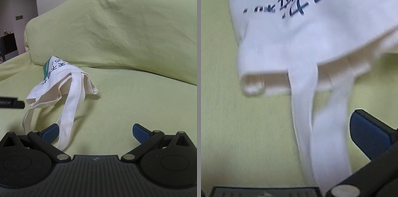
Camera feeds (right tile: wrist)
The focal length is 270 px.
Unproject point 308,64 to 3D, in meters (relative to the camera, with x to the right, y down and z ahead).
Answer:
(0.008, -0.029, 0.229)

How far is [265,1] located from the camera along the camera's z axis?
0.289 m

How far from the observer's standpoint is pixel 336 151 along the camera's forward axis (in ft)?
0.631

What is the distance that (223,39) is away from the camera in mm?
328

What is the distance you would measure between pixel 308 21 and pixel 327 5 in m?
0.023

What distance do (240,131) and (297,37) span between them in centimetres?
10.0

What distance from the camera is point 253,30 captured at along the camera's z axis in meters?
0.263

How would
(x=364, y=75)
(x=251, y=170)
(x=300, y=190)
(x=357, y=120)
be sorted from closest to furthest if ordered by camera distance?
(x=300, y=190) < (x=357, y=120) < (x=251, y=170) < (x=364, y=75)

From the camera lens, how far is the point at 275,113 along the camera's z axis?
260 millimetres

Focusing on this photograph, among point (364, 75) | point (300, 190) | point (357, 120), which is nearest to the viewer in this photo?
point (300, 190)

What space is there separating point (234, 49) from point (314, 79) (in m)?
0.138

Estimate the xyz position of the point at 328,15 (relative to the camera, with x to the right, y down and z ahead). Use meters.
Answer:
(0.027, -0.074, 0.238)

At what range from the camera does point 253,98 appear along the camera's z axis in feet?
0.885

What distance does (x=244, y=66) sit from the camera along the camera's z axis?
0.790 feet

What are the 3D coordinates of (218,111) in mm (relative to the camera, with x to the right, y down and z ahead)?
(-79, 14, 257)

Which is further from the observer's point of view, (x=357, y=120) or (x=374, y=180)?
(x=357, y=120)

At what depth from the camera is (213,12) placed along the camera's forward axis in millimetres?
366

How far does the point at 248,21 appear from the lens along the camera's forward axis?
0.280 m

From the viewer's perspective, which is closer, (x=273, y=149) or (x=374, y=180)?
(x=374, y=180)

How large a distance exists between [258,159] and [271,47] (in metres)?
0.100

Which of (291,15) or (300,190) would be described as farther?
(291,15)

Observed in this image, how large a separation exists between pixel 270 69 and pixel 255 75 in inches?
1.13

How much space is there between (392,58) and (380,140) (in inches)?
8.91
